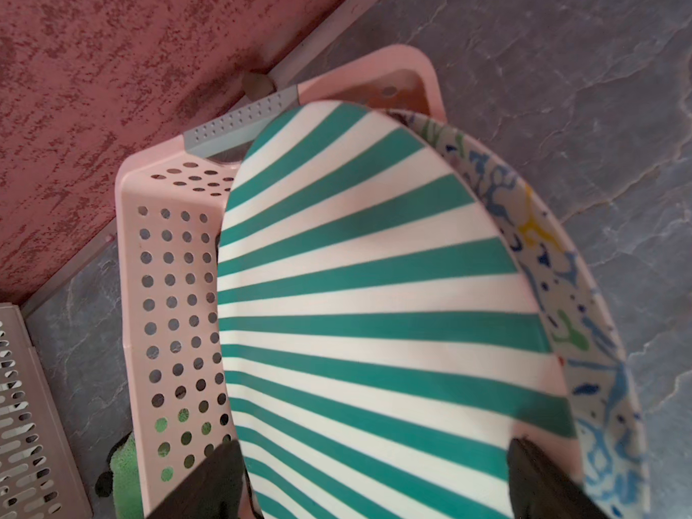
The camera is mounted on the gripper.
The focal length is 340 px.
What depth does the camera see point (281, 177) at?
A: 4.5 inches B: 10.4 inches C: 6.9 inches
C
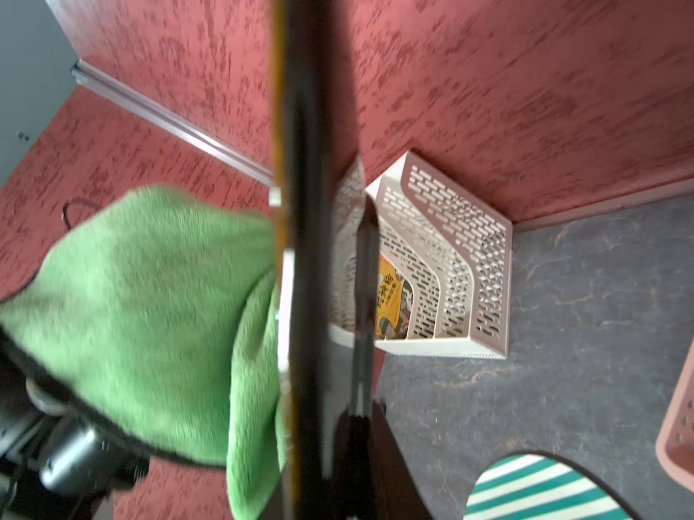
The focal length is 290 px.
What depth does the camera see point (40, 277) at?
A: 6.5 inches B: 3.6 inches C: 21.5 inches D: 11.8 inches
A
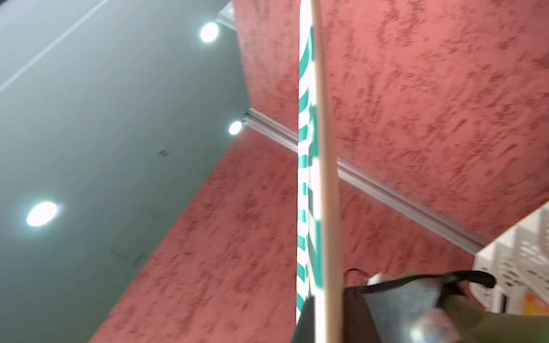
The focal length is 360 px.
What depth does the camera see point (404, 291) at?
A: 14.9 inches B: 6.8 inches C: 3.1 inches D: 1.4 inches
A
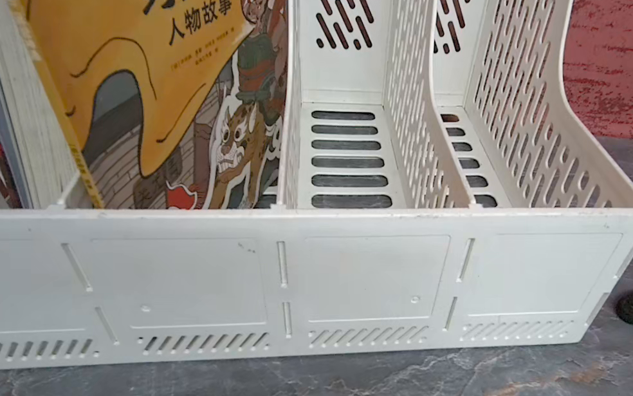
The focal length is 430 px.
What depth does the camera see point (4, 13) at?
A: 12.4 inches B: 5.6 inches C: 8.3 inches D: 18.4 inches
C
